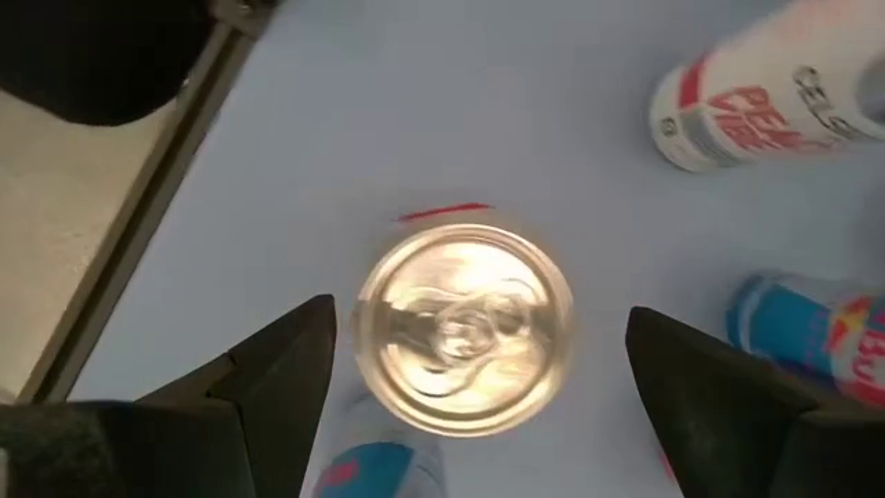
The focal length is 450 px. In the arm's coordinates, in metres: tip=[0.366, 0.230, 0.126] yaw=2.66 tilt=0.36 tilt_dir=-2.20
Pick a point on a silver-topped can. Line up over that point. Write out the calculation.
Silver-topped can: at (465, 329)
Going straight down, the gripper lands at: (484, 320)
Error right in the image ≈ -0.005 m
Error up in the image ≈ -0.003 m
Image right, in the arm's axes = (cos(yaw), sin(yaw)) = (cos(2.66), sin(2.66)) = (-0.886, 0.463)
Image up, in the arm's axes = (-sin(yaw), cos(yaw)) = (-0.463, -0.886)
Move = error right × image right + error up × image up = -0.005 × (-0.886, 0.463) + (-0.003) × (-0.463, -0.886) = (0.006, 0.000) m
Target = tip + move = (0.366, 0.230) + (0.006, 0.000) = (0.372, 0.230) m
Distance to move = √(0.006² + 0.000²) = 0.006 m
Lined up already (within 0.02 m)? 0.006 < 0.02, so yes
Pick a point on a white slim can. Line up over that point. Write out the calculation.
White slim can: at (775, 96)
Going straight down, the gripper lands at: (484, 320)
Error right in the image ≈ 0.106 m
Error up in the image ≈ 0.073 m
Image right, in the arm's axes = (cos(yaw), sin(yaw)) = (cos(2.66), sin(2.66)) = (-0.886, 0.463)
Image up, in the arm's axes = (-sin(yaw), cos(yaw)) = (-0.463, -0.886)
Move = error right × image right + error up × image up = 0.106 × (-0.886, 0.463) + 0.073 × (-0.463, -0.886) = (-0.128, -0.016) m
Target = tip + move = (0.366, 0.230) + (-0.128, -0.016) = (0.238, 0.214) m
Distance to move = √((-0.128)² + (-0.016)²) = 0.129 m
Lined up already (within 0.02 m)? 0.129 ≥ 0.02, so no
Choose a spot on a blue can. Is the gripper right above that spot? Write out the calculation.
Blue can: at (817, 332)
Going straight down, the gripper lands at: (484, 320)
Error right in the image ≈ 0.160 m
Error up in the image ≈ -0.018 m
Image right, in the arm's axes = (cos(yaw), sin(yaw)) = (cos(2.66), sin(2.66)) = (-0.886, 0.463)
Image up, in the arm's axes = (-sin(yaw), cos(yaw)) = (-0.463, -0.886)
Move = error right × image right + error up × image up = 0.160 × (-0.886, 0.463) + (-0.018) × (-0.463, -0.886) = (-0.133, 0.090) m
Target = tip + move = (0.366, 0.230) + (-0.133, 0.090) = (0.233, 0.320) m
Distance to move = √((-0.133)² + 0.090²) = 0.161 m
Lined up (within 0.02 m)? 0.161 ≥ 0.02, so no
